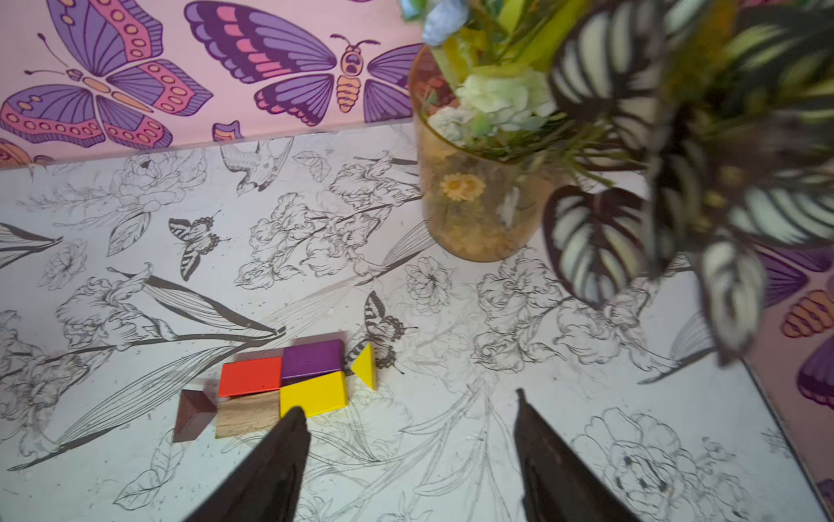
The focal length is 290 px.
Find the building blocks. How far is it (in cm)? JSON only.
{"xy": [250, 375], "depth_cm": 29.2}
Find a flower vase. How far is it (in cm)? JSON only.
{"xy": [474, 212], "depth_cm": 26.9}
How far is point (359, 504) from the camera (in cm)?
25.7
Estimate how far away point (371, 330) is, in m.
0.320
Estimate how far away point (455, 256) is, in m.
0.352
